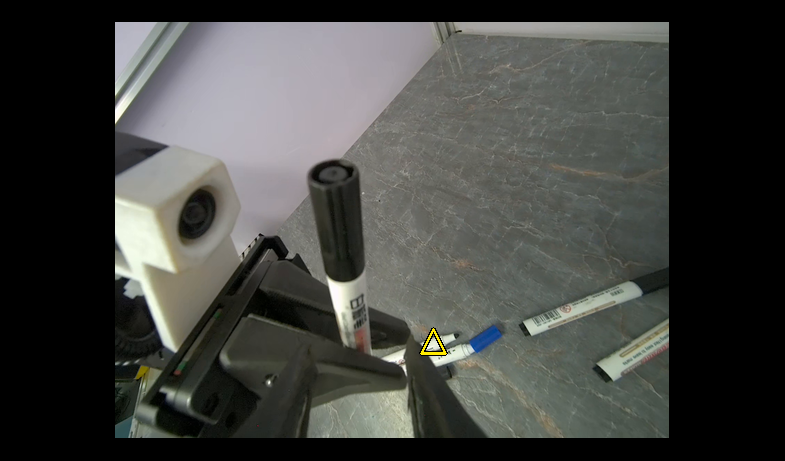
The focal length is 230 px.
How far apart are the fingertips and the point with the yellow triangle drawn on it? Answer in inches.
9.2 inches
